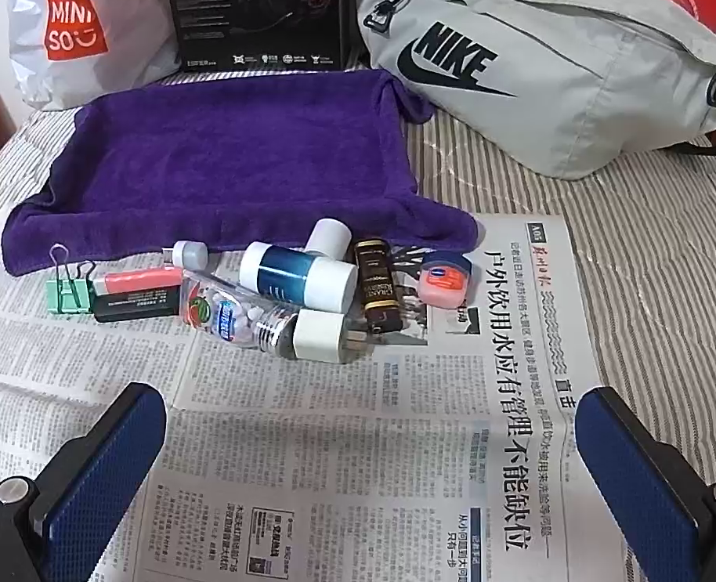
real distance the point at (178, 296) to the point at (24, 233) = 16.6 centimeters
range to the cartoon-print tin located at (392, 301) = cartoon-print tin not found
deeper of the striped bed located at (699, 313) and the point at (84, 476) = the striped bed located at (699, 313)
depth of the grey waist bag located at (550, 55) = 34.2 centimeters
newspaper visible = yes
the point at (137, 213) depth value = 34.5 centimeters
camera depth of the white shopping bag = 39.6 centimeters
